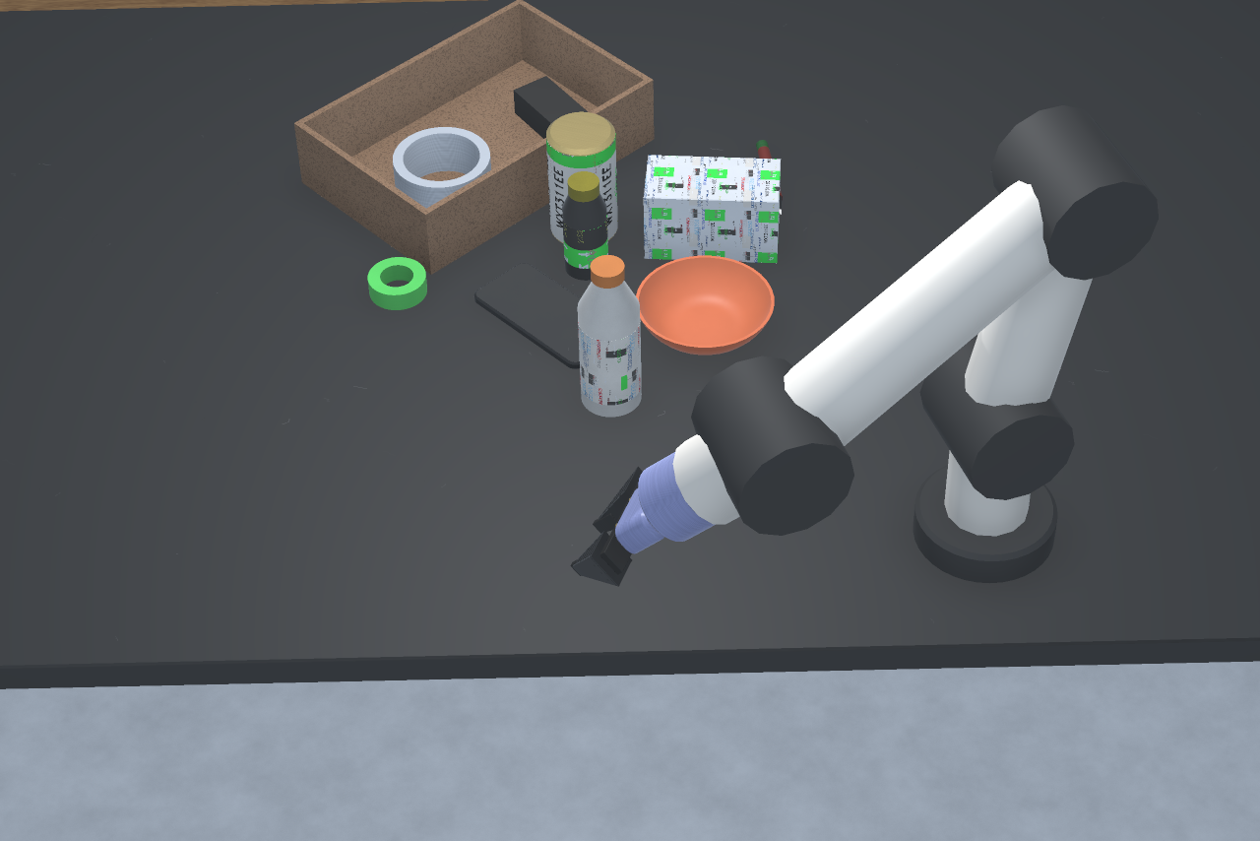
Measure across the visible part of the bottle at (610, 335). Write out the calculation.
Actual span ~ 5.4 cm
Opposite edges: (579, 336), (640, 335)
Apparent span = sqrt((640 - 579)**2 + (336 - 335)**2) = 61 px
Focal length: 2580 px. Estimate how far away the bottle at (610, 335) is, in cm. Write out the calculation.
Depth = focal length * actual span / apparent span = 2580 * 5.4 / 61 = 228.4 cm
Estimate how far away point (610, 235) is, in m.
2.514
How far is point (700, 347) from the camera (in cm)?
235.5
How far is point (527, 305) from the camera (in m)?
2.442
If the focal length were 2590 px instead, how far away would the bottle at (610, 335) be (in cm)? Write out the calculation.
Depth = focal length * actual span / apparent span = 2590 * 5.4 / 61 = 229.3 cm
